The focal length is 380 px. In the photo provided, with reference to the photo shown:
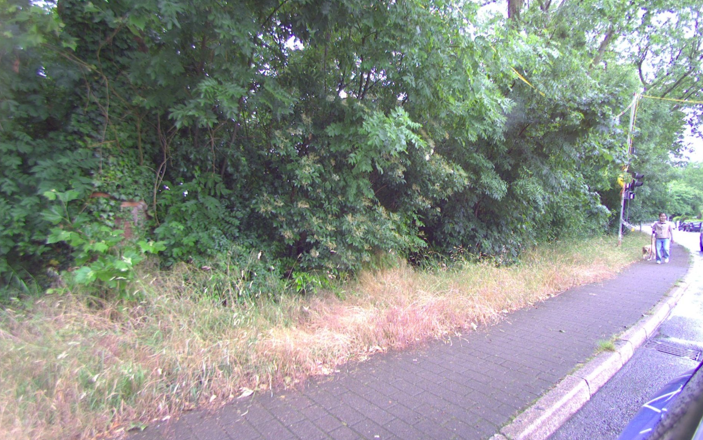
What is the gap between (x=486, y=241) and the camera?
776 centimetres

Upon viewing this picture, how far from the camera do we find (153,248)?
4187 millimetres

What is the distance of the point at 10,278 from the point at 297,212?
2901 millimetres

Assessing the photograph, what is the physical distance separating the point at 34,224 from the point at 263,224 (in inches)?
90.6

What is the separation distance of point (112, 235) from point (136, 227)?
1.19ft

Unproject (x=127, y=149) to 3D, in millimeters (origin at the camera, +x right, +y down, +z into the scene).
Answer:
(-2365, -720, 4001)

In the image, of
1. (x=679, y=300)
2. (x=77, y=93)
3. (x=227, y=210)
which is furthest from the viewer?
(x=679, y=300)

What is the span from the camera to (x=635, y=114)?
1578 cm

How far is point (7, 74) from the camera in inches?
131

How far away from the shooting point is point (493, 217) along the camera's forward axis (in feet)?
33.0

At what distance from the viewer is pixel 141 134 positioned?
4.03 m

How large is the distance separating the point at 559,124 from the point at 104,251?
767 centimetres

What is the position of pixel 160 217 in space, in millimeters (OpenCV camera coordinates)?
(-2209, -29, 4373)

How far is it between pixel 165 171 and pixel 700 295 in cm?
1010

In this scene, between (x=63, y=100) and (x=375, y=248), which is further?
(x=375, y=248)

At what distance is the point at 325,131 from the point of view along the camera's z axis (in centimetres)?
454

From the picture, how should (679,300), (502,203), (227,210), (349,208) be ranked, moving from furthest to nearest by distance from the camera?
(502,203) > (679,300) > (349,208) > (227,210)

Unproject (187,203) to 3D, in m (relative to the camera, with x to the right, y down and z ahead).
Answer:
(-1.85, -0.18, 4.27)

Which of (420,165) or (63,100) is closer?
(63,100)

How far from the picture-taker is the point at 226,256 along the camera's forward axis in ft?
13.9

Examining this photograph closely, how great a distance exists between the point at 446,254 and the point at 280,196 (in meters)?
4.81

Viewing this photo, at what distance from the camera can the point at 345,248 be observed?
513 cm

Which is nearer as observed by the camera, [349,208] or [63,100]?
[63,100]
